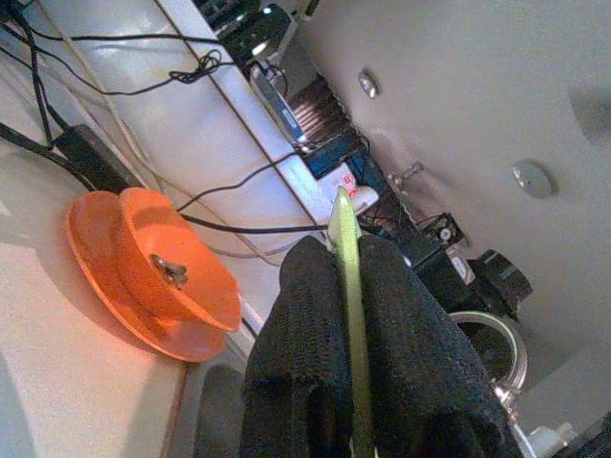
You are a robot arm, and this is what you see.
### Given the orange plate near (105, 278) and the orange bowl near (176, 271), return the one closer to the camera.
the orange bowl

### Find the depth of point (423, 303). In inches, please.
2.7 in

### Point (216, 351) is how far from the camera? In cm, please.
43.7 cm

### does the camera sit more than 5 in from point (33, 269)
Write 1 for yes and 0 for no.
1

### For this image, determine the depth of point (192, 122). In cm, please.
53.3 cm

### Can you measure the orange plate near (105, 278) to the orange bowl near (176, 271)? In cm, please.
9.6 cm

